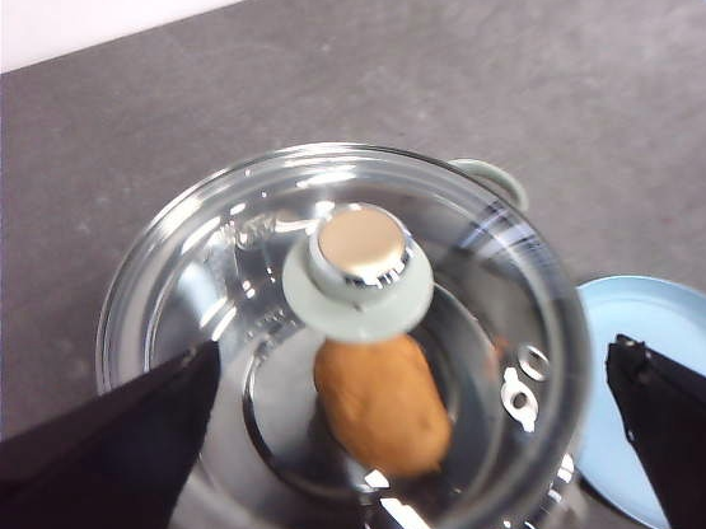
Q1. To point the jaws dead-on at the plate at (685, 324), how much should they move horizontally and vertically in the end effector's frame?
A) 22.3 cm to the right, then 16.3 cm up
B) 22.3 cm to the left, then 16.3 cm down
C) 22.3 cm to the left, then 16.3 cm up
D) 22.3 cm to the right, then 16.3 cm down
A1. D

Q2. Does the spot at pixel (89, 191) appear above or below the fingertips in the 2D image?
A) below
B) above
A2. B

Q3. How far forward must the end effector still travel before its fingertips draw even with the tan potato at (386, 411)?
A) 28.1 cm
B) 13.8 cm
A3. B

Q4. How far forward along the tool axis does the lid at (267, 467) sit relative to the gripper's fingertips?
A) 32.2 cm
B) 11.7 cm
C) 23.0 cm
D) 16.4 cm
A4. D

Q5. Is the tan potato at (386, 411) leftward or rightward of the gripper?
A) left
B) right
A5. A

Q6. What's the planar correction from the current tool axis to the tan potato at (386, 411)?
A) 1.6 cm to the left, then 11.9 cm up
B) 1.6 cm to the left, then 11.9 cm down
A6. B

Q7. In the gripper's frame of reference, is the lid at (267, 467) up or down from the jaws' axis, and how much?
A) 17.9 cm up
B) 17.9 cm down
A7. B

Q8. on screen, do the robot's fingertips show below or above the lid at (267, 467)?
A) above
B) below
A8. A

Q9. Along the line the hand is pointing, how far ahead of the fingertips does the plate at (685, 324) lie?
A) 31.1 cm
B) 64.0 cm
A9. A

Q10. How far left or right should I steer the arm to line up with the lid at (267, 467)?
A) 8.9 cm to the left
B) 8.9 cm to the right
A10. A

